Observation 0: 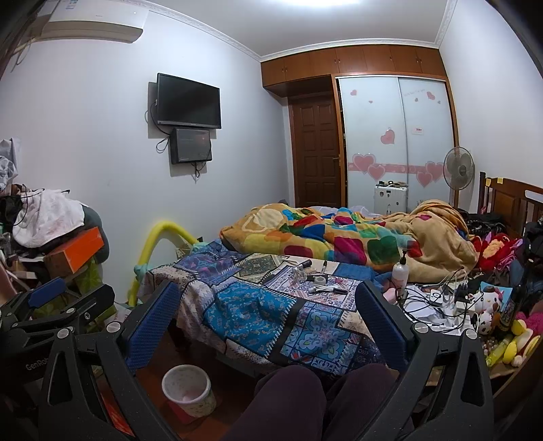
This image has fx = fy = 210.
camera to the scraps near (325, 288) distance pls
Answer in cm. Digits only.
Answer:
64
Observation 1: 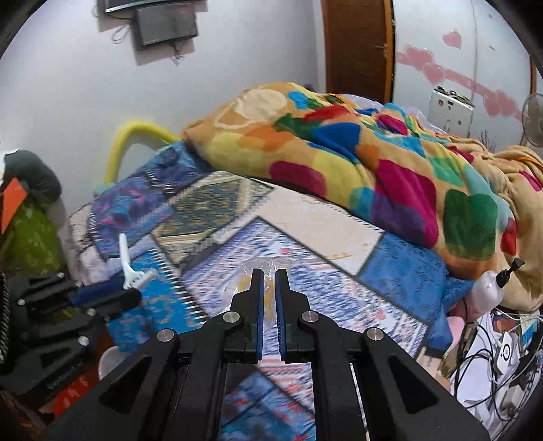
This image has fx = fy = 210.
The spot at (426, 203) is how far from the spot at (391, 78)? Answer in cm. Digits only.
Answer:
178
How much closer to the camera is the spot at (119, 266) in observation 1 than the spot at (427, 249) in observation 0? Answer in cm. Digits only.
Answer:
40
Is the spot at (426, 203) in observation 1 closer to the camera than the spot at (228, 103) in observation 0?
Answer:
yes
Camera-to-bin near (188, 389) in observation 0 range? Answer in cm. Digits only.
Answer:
64
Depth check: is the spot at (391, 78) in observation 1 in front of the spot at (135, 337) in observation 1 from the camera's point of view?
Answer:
no
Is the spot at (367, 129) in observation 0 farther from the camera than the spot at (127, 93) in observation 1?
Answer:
yes
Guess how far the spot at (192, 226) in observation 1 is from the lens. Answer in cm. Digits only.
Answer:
37
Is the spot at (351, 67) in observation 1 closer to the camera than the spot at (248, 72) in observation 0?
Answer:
yes
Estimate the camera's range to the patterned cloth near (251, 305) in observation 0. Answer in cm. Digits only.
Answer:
62
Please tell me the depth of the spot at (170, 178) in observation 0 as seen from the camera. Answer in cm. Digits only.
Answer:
150
